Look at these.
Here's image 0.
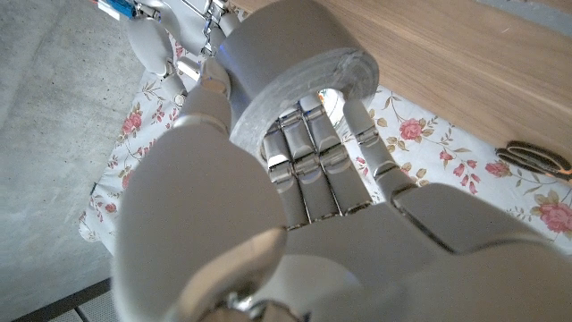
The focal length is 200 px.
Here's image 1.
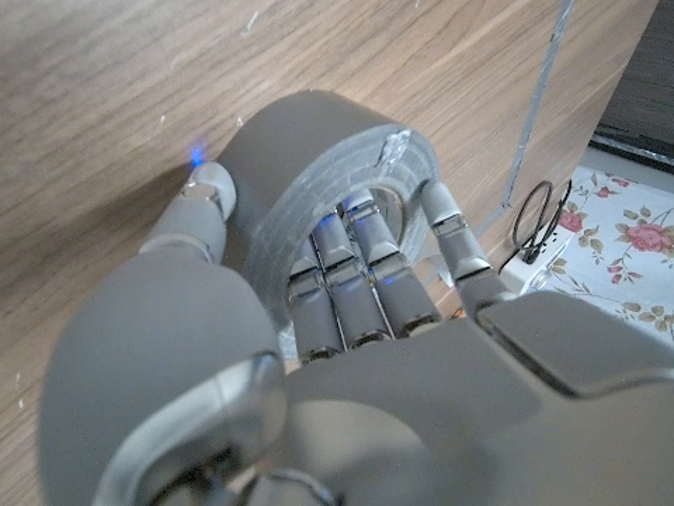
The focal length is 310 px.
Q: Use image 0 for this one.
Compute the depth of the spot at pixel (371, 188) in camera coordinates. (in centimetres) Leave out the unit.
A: 47.1
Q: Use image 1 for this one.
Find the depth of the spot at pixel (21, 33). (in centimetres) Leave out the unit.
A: 8.3
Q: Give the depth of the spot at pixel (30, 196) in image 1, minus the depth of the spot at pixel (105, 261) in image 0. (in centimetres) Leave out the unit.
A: -103.0
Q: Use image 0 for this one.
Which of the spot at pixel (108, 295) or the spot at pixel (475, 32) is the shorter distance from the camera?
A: spot at pixel (475, 32)
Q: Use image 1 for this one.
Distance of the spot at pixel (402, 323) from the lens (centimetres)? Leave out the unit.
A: 10.0
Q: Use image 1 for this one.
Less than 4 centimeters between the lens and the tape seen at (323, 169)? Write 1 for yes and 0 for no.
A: 0
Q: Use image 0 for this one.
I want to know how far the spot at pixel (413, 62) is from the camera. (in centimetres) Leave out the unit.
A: 36.9
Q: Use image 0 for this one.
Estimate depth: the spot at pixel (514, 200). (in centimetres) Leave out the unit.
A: 40.3
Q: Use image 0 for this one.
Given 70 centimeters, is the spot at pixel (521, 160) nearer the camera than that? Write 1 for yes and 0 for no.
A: 1
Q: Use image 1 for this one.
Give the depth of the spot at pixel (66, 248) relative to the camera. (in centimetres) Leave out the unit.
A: 11.2
